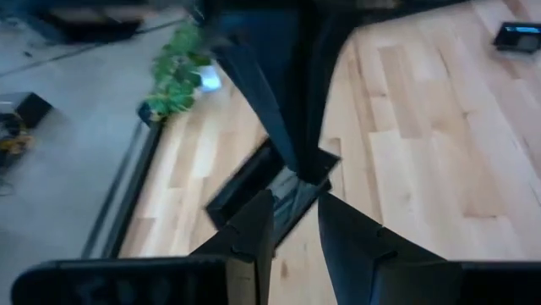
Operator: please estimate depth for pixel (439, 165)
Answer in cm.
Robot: I'd estimate 36.1 centimeters.
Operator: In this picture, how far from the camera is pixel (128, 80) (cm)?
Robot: Close to 262.9 centimeters.
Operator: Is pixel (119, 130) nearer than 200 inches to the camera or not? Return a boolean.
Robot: true
